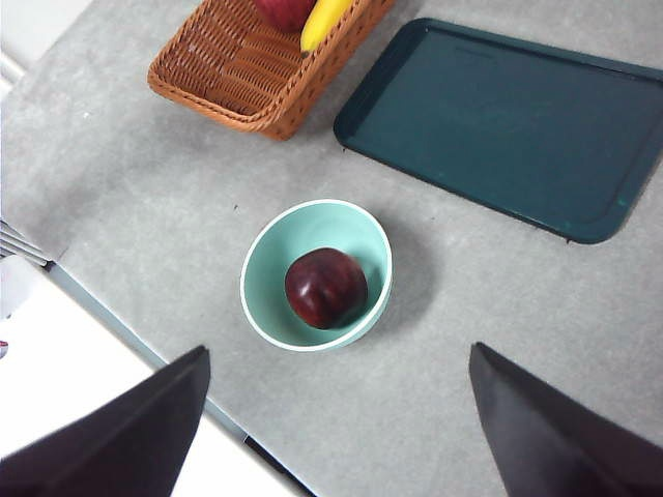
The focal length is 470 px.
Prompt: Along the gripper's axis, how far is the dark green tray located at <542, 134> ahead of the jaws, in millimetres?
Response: about 292 millimetres

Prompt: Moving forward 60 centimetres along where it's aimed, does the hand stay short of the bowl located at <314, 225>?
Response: no

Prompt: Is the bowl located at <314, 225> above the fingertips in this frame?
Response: yes

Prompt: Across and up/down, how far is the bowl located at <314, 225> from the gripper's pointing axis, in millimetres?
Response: left: 22 millimetres / down: 53 millimetres

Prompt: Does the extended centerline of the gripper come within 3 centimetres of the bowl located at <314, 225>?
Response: no

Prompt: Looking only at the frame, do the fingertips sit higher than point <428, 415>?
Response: yes

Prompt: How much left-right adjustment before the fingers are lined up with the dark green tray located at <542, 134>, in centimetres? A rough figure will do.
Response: right: 17 centimetres

